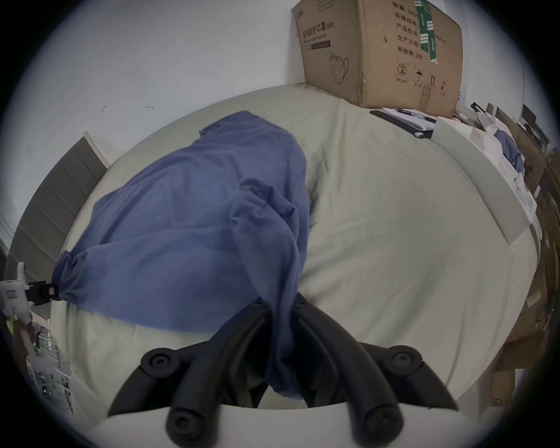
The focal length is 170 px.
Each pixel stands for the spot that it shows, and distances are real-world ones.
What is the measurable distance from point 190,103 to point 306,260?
1.056 meters

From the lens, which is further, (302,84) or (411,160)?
(302,84)

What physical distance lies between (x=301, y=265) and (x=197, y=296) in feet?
0.348

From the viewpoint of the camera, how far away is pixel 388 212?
0.515 ft

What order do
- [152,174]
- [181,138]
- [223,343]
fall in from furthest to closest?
[181,138]
[152,174]
[223,343]

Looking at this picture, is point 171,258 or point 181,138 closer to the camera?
point 171,258

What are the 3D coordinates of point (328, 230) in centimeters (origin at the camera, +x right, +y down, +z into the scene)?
(4.8, 0.6, 15.8)

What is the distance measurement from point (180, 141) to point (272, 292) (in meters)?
0.519

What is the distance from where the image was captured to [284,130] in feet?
0.946

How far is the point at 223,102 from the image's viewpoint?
64.9cm

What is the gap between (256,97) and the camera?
57.1cm

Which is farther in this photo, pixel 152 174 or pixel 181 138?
pixel 181 138

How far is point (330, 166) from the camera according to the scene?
211 mm

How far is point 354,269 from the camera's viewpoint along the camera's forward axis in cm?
13.2

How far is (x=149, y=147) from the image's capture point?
51.0cm

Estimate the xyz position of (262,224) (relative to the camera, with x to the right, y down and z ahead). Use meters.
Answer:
(-0.014, 0.000, 0.139)

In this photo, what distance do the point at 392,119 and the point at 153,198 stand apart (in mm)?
543

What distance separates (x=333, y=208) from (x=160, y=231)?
0.225m

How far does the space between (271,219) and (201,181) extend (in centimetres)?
15.7

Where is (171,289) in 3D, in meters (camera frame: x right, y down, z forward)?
(-0.117, 0.071, 0.147)

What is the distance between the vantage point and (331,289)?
4.97 inches

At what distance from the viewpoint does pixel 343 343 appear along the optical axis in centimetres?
5.3

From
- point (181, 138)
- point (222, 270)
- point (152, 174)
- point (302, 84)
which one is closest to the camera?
point (222, 270)
